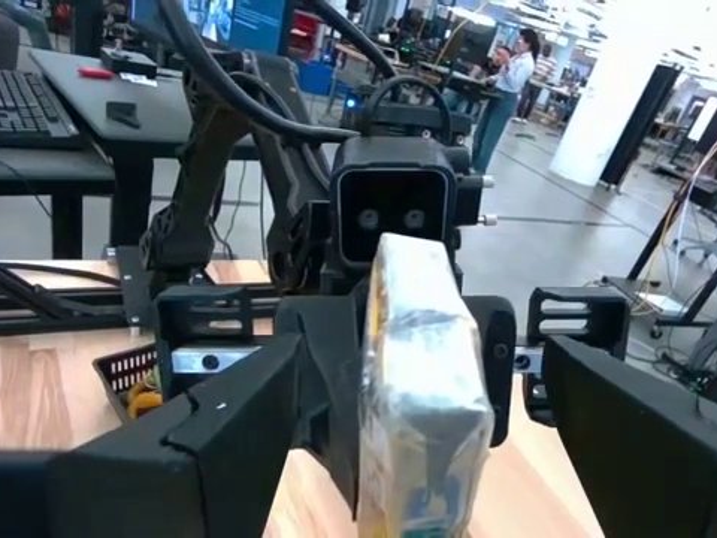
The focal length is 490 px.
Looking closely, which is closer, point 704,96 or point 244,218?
point 244,218

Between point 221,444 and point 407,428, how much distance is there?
2.5 centimetres

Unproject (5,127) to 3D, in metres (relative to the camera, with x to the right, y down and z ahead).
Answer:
(-0.673, -0.269, 0.947)

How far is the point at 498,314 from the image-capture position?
17.4cm

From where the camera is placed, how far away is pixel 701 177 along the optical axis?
2.95 metres

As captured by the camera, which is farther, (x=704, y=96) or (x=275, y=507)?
(x=704, y=96)

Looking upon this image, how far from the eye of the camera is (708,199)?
2.87m

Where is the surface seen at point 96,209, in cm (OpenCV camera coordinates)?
(-85.0, -19.2, 160.6)

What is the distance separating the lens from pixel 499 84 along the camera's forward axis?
4782 millimetres

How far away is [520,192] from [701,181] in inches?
90.07

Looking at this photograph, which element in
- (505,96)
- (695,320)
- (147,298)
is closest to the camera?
(147,298)

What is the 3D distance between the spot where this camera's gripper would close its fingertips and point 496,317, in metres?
0.07

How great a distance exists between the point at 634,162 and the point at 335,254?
21.690 ft

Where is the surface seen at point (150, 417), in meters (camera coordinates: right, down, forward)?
(-0.028, 0.020, 0.067)

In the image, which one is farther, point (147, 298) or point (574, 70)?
point (574, 70)

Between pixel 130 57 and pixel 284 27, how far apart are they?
638mm

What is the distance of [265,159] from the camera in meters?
0.38

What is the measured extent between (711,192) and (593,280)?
102.5 centimetres

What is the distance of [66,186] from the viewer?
91.8cm

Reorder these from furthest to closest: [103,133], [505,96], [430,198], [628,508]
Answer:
[505,96] → [103,133] → [430,198] → [628,508]

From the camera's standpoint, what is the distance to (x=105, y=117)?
3.249 feet

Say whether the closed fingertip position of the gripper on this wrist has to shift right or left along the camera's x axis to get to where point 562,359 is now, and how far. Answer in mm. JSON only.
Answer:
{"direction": "right", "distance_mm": 26}

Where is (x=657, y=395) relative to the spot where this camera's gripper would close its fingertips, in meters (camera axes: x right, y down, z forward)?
(0.031, 0.001, -0.036)

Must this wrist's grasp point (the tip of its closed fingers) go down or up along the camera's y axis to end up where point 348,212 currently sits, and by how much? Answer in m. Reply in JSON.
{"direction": "up", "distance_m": 0.042}

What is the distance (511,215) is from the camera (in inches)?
177.78

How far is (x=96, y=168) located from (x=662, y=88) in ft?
19.93

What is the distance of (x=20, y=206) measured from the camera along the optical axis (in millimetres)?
2426
